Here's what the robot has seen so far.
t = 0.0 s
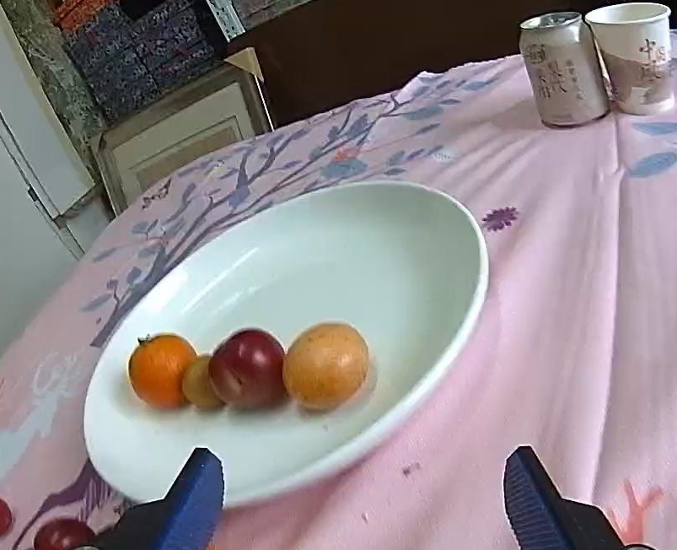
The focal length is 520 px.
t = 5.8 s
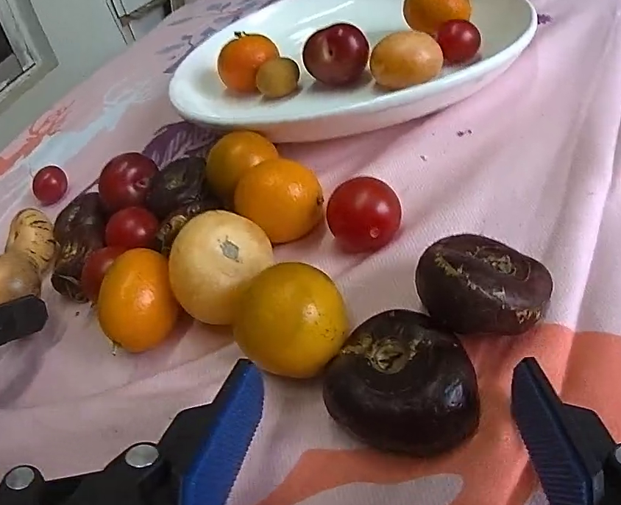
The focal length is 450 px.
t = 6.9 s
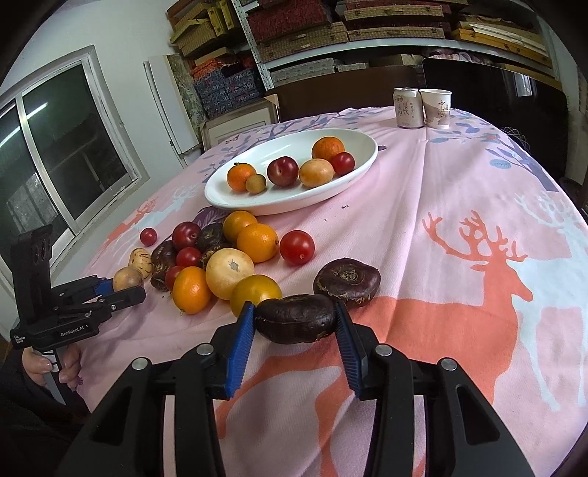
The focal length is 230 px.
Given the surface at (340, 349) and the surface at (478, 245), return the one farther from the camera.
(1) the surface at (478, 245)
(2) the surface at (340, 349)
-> (1) the surface at (478, 245)
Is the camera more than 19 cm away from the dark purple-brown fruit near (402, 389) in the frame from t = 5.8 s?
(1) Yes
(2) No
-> (2) No
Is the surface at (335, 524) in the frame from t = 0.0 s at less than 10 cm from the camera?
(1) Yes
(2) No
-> (2) No
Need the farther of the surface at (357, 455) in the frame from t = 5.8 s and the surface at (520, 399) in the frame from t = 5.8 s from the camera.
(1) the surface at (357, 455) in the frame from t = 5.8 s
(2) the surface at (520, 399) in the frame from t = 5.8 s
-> (1) the surface at (357, 455) in the frame from t = 5.8 s
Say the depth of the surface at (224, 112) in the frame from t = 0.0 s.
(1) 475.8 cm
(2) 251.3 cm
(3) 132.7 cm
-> (3) 132.7 cm
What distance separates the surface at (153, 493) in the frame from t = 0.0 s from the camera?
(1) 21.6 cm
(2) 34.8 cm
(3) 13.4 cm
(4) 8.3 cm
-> (1) 21.6 cm
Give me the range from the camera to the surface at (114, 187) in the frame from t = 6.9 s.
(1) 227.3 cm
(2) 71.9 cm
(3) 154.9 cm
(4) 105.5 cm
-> (4) 105.5 cm
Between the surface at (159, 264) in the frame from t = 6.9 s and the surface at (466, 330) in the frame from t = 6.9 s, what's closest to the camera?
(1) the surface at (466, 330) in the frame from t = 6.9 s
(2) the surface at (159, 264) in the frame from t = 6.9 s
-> (1) the surface at (466, 330) in the frame from t = 6.9 s
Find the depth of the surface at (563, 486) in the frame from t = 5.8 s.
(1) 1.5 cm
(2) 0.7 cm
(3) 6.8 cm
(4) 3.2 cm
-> (3) 6.8 cm
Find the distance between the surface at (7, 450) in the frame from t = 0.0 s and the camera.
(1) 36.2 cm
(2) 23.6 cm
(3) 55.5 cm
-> (1) 36.2 cm
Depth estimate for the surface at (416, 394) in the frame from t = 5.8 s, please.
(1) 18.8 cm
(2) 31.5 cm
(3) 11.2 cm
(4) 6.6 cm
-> (3) 11.2 cm
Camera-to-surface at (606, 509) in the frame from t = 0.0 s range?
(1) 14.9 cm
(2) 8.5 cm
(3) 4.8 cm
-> (1) 14.9 cm
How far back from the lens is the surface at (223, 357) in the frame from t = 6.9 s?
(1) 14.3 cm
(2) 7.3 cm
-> (2) 7.3 cm
